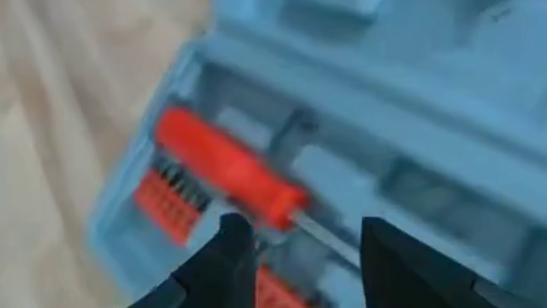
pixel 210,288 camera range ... 7 centimetres
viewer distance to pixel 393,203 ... 16 centimetres
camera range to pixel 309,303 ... 17 centimetres
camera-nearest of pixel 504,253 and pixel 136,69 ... Pixel 504,253
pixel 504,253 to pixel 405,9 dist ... 10 centimetres
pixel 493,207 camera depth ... 14 centimetres
